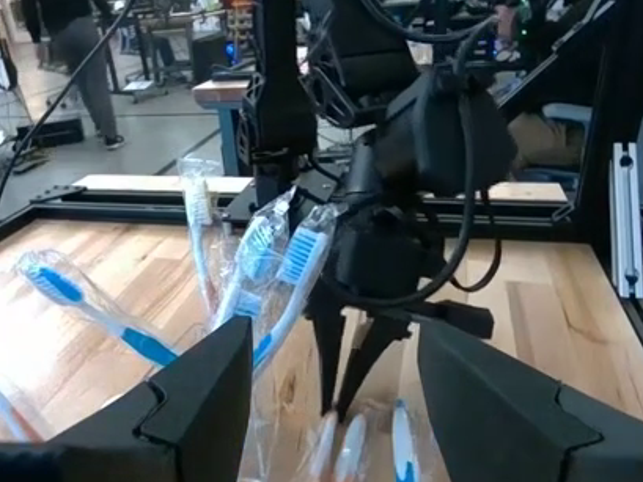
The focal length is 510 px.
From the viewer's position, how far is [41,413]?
37.8cm

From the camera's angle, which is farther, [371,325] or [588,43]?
[588,43]

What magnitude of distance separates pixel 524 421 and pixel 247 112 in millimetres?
557

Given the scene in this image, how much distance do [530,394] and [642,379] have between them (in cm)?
39.1

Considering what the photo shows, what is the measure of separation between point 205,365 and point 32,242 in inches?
27.01

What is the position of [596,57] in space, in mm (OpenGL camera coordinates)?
(262, 176, -509)

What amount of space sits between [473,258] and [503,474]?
0.51 meters

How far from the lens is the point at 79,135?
13.648 ft

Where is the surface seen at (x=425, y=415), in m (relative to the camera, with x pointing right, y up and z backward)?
(0.074, -0.125, -0.366)

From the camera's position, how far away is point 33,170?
351.0cm

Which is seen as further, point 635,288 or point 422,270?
point 635,288

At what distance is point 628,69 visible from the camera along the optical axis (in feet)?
1.64

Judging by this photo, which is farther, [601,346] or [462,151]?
[601,346]

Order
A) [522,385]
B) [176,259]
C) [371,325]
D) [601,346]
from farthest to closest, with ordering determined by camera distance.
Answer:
[176,259]
[601,346]
[371,325]
[522,385]

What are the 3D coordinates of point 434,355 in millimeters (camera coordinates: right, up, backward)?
(21, -21, -95)

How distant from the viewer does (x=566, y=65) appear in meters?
0.52

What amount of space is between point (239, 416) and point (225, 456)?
10mm

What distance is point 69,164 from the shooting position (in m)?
3.54

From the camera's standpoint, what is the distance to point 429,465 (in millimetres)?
328

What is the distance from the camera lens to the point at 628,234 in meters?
0.51

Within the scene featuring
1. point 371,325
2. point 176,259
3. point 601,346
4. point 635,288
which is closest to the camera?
point 371,325

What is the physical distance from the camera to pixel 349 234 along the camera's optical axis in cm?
31.7

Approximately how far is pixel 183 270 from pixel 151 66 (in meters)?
5.00
